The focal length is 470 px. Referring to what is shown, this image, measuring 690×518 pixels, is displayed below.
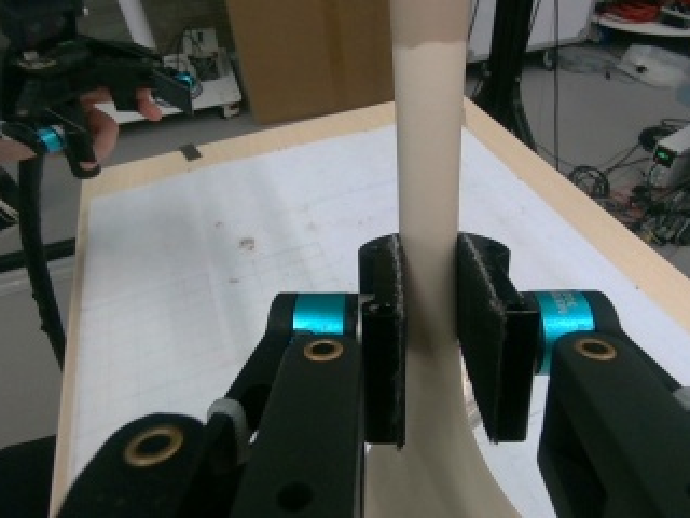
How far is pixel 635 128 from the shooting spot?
74.19 inches

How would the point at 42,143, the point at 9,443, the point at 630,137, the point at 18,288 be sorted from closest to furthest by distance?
the point at 42,143 → the point at 9,443 → the point at 18,288 → the point at 630,137

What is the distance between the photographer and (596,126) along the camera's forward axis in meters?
1.921

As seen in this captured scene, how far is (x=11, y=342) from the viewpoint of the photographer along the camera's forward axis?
132.0 centimetres

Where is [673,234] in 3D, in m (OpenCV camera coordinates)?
(1.004, -0.076, 1.349)

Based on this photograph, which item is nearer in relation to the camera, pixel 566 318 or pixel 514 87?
pixel 566 318

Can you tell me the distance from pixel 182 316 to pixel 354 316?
415 mm

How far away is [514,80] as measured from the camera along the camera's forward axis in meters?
1.356

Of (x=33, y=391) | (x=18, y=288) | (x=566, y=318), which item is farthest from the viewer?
(x=18, y=288)

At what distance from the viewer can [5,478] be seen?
45.8cm

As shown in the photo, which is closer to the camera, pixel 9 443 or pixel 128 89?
pixel 128 89

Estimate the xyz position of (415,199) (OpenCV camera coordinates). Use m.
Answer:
(0.014, -0.012, 0.093)

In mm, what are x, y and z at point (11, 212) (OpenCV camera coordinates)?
(-1148, -160, 1706)

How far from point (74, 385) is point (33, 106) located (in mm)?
230

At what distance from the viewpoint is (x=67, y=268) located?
4.907ft

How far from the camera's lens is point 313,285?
1.545 feet

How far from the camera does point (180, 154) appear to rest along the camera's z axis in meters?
0.706

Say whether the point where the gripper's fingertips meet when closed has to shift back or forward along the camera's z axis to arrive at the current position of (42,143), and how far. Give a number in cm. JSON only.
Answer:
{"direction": "forward", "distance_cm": 19.9}

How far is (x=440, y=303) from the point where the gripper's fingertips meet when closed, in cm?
1.4

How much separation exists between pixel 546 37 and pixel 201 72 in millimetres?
1695

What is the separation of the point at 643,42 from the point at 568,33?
518 mm

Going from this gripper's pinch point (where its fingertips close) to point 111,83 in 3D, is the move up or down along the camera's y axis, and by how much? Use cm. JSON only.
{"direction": "up", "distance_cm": 14.3}

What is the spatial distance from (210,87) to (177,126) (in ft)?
0.816

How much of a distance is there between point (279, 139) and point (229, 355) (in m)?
0.386

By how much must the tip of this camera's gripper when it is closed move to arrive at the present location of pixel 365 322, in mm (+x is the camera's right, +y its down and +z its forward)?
(-14, 4, -36)

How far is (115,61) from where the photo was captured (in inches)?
15.00

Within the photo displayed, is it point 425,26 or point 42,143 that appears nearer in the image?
point 425,26
